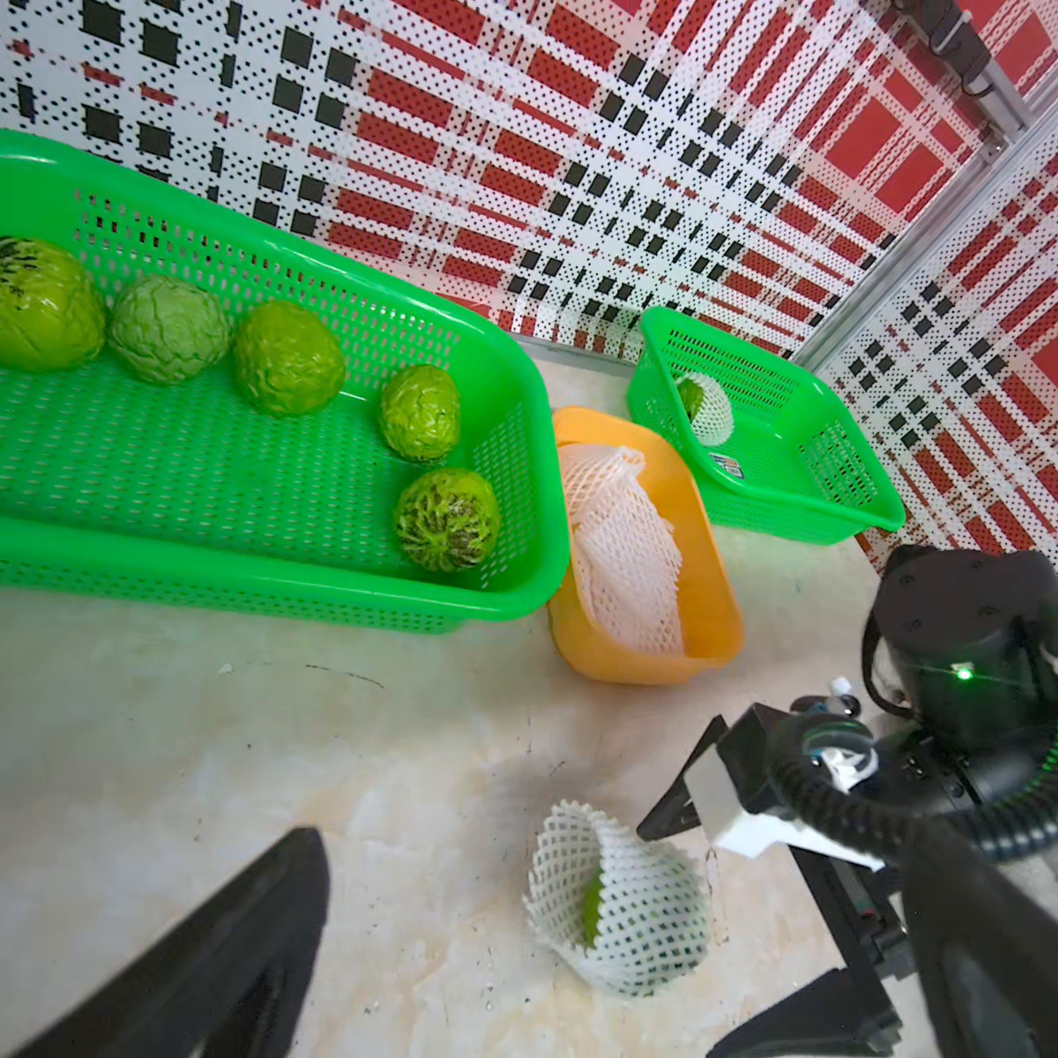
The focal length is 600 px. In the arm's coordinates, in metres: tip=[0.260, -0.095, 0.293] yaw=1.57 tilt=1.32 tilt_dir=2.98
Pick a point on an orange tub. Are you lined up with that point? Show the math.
Orange tub: pixel (712, 641)
Going straight down, the gripper lands: below the image
Offset right in the image ≈ 0.237 m
Offset up in the image ≈ 0.269 m
Image right, in the arm's axes = (cos(yaw), sin(yaw)) = (cos(1.57), sin(1.57)) = (0.001, 1.000)
Image up, in the arm's axes = (-sin(yaw), cos(yaw)) = (-1.000, 0.001)
Move = offset right × image right + offset up × image up = 0.237 × (0.001, 1.000) + 0.269 × (-1.000, 0.001) = (-0.269, 0.237) m
Target = tip + move = (0.260, -0.095) + (-0.269, 0.237) = (-0.009, 0.142) m
Distance to move = √((-0.269)² + 0.237²) = 0.359 m
Lined up (within 0.02 m)? 0.359 ≥ 0.02, so no
